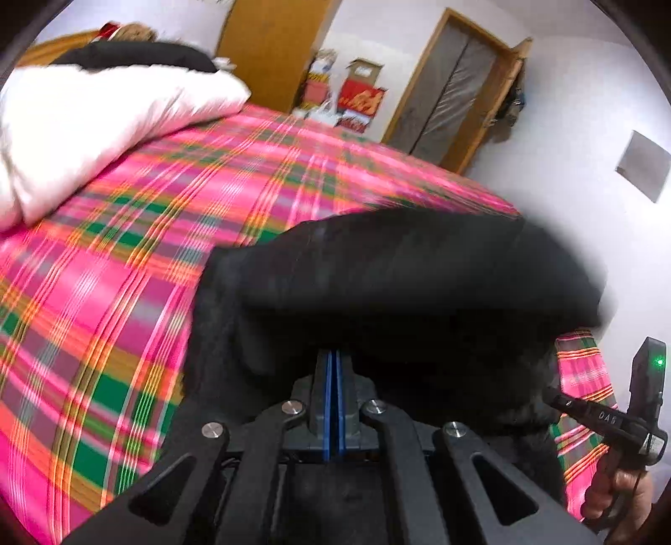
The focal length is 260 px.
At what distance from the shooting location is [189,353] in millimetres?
184

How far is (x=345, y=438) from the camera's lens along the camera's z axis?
70mm

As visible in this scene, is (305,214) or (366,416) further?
(305,214)

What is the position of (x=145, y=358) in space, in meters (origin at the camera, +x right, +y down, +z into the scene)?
(-0.180, 0.068, 0.196)

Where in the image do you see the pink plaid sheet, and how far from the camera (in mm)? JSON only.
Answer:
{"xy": [126, 260], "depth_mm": 251}

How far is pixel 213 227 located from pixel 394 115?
265.5 centimetres

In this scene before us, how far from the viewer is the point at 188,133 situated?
0.56 meters

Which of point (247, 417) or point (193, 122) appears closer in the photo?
point (247, 417)

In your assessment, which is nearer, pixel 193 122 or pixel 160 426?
pixel 160 426

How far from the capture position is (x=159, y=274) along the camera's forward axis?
26.1cm

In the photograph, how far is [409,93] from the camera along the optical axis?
1999 mm

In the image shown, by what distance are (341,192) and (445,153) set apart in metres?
2.95

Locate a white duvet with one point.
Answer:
(97, 126)

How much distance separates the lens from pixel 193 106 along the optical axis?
20.33 inches

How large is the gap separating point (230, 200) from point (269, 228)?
9.8 cm

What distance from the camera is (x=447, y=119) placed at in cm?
234.6

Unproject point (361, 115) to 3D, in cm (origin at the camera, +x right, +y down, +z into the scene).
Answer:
(29.4, -169.5, 210.2)

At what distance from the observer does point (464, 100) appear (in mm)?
2114

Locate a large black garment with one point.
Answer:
(399, 268)

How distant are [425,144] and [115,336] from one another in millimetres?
3331
